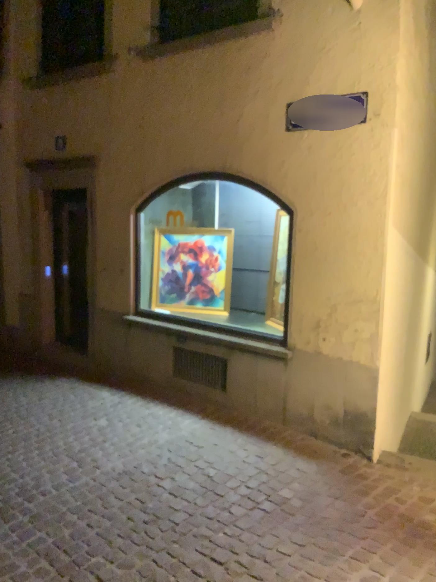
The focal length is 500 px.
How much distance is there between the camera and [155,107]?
481 centimetres

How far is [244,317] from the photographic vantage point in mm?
4905

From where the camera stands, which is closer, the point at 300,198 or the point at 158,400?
the point at 300,198

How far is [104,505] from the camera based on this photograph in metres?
3.06

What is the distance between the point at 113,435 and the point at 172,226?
201cm

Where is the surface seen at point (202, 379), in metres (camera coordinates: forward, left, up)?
(4.75, 0.15, -0.83)

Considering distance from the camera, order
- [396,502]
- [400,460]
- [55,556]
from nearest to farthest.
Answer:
[55,556] < [396,502] < [400,460]

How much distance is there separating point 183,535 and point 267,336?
1871 mm

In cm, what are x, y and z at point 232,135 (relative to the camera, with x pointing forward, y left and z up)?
(428, -13, 132)

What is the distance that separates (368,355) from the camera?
366cm

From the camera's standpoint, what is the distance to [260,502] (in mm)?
3068

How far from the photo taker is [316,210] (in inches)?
151

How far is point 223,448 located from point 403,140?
308 centimetres

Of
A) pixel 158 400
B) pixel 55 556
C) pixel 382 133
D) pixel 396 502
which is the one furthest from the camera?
pixel 158 400

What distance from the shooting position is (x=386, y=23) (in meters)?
3.36

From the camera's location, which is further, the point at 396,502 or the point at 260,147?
the point at 260,147

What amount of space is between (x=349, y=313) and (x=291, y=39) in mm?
2143

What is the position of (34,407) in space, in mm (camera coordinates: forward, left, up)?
(4636, 1688, -1065)

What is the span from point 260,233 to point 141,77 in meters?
2.02

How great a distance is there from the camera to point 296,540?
2709mm

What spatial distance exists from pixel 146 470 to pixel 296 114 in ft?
9.29

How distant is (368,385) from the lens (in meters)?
3.68

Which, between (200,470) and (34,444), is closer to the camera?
(200,470)
